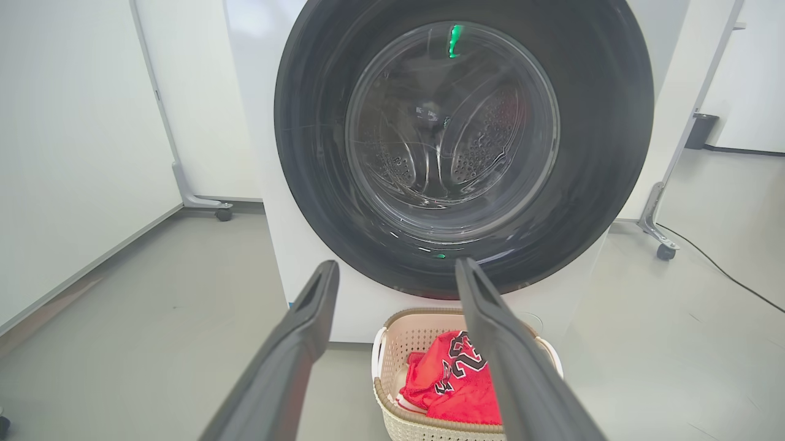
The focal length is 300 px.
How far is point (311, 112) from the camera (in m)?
0.414
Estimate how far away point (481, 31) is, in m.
0.362
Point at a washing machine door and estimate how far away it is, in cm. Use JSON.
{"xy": [307, 152], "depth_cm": 43.5}
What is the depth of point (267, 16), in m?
0.371
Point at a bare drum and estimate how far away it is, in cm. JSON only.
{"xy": [451, 135], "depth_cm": 45.9}
